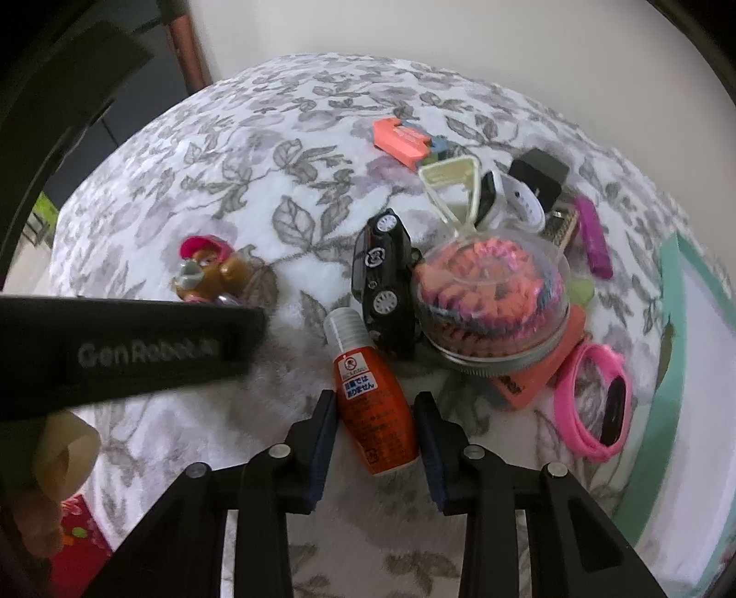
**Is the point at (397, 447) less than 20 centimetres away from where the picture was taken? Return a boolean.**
true

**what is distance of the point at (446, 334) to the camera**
about 10.4 centimetres

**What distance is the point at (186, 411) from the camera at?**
about 12.3 centimetres

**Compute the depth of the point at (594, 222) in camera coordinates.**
about 15.8 centimetres

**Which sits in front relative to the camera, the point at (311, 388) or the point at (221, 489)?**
the point at (221, 489)

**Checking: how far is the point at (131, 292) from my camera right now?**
about 15.8 centimetres

